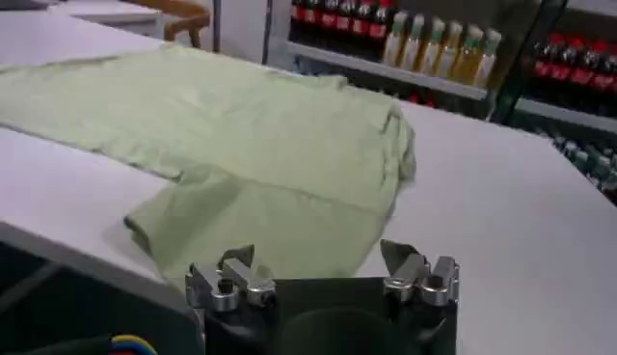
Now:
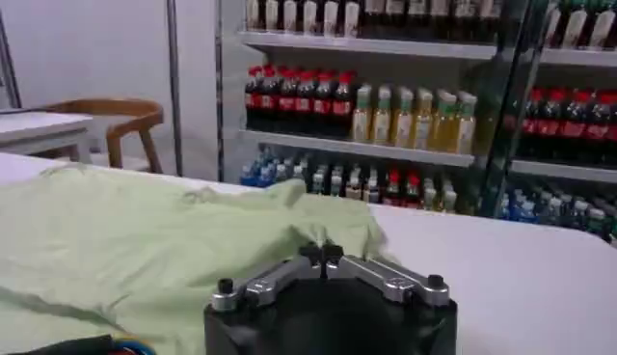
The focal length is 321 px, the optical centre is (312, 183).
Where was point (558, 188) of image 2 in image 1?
[556, 130]
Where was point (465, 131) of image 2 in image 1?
[484, 66]
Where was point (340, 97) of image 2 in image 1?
[378, 20]
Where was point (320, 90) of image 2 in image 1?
[361, 10]
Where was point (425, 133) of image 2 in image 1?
[448, 64]
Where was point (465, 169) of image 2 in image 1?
[477, 101]
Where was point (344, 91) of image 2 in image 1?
[382, 14]
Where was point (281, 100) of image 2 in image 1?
[323, 16]
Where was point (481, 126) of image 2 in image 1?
[499, 64]
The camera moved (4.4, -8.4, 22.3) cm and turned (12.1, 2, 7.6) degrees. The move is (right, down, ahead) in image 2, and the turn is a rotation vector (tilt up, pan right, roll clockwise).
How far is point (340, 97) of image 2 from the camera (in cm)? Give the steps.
In image 1: (378, 20)
Lens distortion: small
Corrected for the turn = (378, 20) rotated by (-12.1, -2, -7.6) degrees = (346, 93)
Shift in x = 346 − 340 = 6 px, too small to triangulate
Depth ≈ 116.6 cm
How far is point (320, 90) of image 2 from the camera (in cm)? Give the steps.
In image 1: (361, 10)
Lens distortion: small
Corrected for the turn = (361, 10) rotated by (-12.1, -2, -7.6) degrees = (329, 86)
Shift in x = 329 − 320 = 9 px, too small to triangulate
Depth ≈ 117.5 cm
